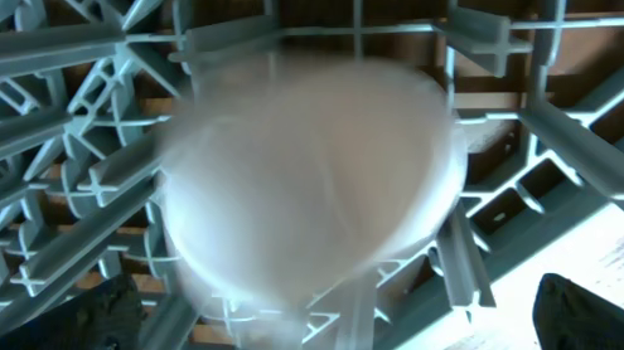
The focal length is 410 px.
The surface at x=620, y=136 is at a depth of 0.177 meters.
Subtracting the depth of the surface at x=441, y=95 from that of the surface at x=62, y=205 gives 0.056 meters.
From the lens, the surface at x=167, y=45 is about 0.187 meters away.
The surface at x=100, y=146 has a depth from the camera of 0.211 meters.
Between the surface at x=143, y=239 and the surface at x=155, y=139, the one that comes first in depth is the surface at x=155, y=139.
As the crow flies, the surface at x=155, y=139 to the surface at x=143, y=239 is 0.103 meters.
In the real scene, the surface at x=441, y=95 and the surface at x=620, y=136 are separated by 0.083 meters, point to point.
